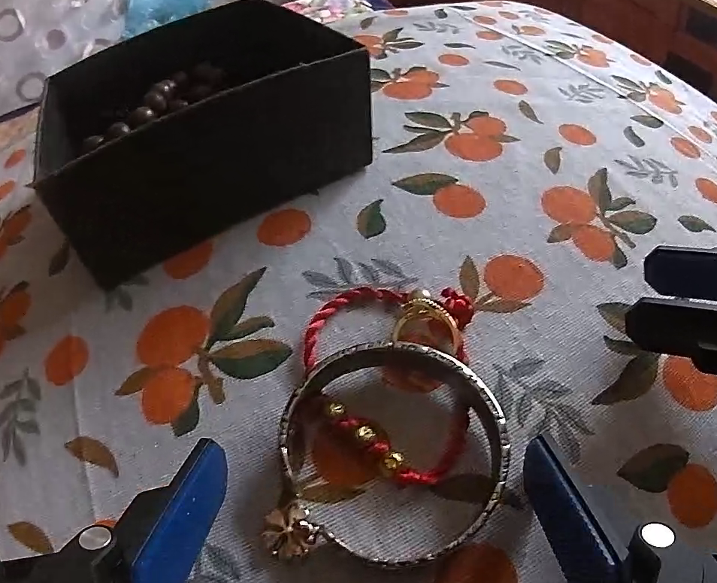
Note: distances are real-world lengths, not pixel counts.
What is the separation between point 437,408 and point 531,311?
1.93 inches

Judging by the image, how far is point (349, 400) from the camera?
13.2cm

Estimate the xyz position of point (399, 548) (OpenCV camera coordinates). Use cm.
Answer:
(1.0, 6.5, 10.4)

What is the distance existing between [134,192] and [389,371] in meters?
0.10

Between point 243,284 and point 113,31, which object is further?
point 113,31

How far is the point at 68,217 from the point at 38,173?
2.0 cm

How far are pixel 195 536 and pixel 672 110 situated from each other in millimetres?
344

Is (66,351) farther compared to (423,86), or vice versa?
(423,86)

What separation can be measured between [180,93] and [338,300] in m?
0.15

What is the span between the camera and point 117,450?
12.4 cm

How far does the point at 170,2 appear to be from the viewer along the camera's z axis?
1524 mm

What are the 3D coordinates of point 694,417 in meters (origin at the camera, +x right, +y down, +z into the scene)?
(0.110, 0.039, 0.118)

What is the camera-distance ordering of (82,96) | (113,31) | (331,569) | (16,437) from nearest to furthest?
(331,569) → (16,437) → (82,96) → (113,31)

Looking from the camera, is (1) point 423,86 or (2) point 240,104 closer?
(2) point 240,104

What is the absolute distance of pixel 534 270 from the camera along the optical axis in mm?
159

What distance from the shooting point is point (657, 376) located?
0.13 metres

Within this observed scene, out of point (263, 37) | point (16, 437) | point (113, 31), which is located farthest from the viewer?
point (113, 31)

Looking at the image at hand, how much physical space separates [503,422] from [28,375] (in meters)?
0.17

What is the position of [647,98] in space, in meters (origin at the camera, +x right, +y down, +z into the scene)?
(0.194, -0.135, 0.251)

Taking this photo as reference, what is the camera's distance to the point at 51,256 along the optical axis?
182 mm

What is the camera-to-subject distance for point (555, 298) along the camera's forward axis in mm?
151

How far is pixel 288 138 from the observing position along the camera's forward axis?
16.6cm

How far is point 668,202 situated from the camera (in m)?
0.18
